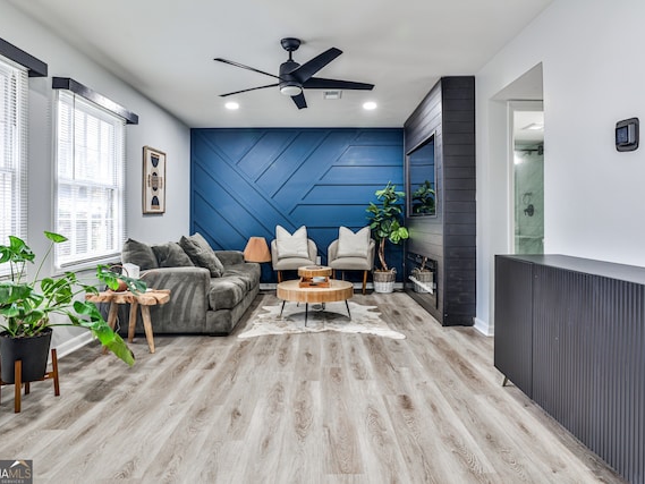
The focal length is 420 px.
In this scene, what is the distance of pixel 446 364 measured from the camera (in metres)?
3.23

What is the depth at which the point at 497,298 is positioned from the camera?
2.78 m

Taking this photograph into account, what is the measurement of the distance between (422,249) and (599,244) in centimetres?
314

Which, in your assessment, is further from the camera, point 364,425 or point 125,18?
point 125,18

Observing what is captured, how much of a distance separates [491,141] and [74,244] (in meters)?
3.95

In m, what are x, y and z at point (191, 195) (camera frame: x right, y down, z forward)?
(-2.16, -0.76, 6.94)

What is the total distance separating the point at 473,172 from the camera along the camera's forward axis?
4.36 m

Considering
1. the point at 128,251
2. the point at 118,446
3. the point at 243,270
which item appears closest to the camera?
the point at 118,446

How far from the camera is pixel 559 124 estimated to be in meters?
2.85

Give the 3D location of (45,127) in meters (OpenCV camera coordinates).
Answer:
(-2.16, -0.90, 3.31)

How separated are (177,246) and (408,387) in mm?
2973

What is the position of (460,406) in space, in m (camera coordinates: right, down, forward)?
(0.81, 0.96, 2.48)

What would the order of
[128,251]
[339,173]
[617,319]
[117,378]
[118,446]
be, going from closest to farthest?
[617,319]
[118,446]
[117,378]
[128,251]
[339,173]

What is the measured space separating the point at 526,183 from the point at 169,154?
460 cm

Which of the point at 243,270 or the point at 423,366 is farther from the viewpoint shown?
the point at 243,270

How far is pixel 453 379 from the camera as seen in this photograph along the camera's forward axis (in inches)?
115

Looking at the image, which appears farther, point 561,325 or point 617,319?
point 561,325

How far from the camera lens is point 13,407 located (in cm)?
245

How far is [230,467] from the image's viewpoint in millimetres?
1853

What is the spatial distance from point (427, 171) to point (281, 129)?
2.77 meters

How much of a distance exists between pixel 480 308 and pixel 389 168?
10.7 feet

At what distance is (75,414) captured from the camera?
236cm

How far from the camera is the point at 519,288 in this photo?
8.15 ft
